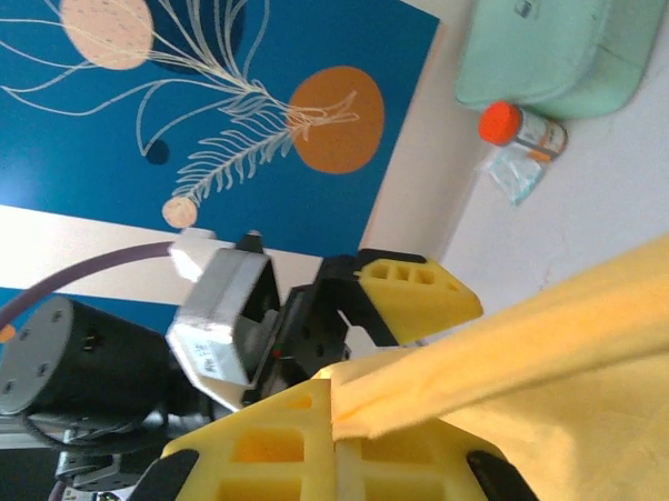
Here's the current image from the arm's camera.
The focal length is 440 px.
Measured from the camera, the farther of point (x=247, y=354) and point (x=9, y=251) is point (x=9, y=251).
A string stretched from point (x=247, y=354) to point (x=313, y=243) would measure 56.9 cm.
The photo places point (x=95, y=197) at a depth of 59.7 cm.
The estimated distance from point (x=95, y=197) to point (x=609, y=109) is 67.2 cm.
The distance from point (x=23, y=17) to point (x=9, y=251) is 30.3 cm.
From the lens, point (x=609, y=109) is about 51.9 cm away.
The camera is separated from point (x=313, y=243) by 73.6 cm.
